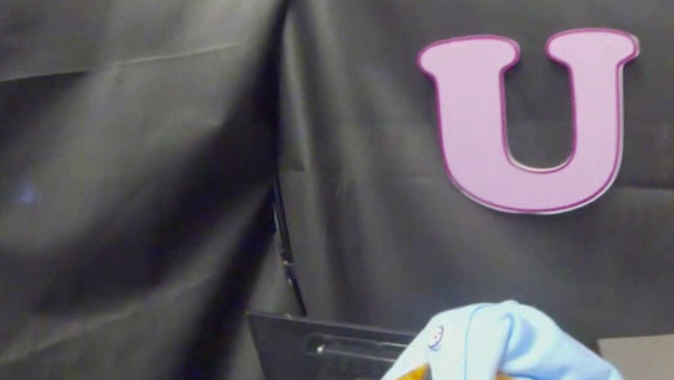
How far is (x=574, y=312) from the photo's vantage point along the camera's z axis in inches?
19.39

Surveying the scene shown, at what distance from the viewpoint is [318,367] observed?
409 mm

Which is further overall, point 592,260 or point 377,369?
point 592,260

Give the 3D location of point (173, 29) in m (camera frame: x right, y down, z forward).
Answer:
(-0.265, -0.266, 0.510)

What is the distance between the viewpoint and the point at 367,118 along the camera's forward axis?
2.044 ft

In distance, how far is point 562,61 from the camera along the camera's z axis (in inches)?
17.15

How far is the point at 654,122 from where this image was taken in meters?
0.381

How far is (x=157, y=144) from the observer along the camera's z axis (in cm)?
49.7

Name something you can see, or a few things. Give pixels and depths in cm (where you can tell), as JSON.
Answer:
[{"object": "black cloth wall", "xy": [161, 114], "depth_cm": 50.0}, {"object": "light blue garment", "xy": [524, 354]}, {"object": "dark raised panel", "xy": [326, 354], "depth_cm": 39.5}]

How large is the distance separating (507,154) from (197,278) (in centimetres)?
49.4

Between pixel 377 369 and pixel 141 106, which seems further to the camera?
pixel 141 106

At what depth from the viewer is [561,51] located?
43.2 centimetres

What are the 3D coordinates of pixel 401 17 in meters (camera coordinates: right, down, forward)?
(0.083, -0.308, 0.555)

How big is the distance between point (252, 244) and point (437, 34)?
0.472m

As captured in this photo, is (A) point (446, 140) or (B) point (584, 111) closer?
(B) point (584, 111)

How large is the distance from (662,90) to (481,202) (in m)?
0.323

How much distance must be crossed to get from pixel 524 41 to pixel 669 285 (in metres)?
0.467

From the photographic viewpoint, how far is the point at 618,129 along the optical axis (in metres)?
0.411
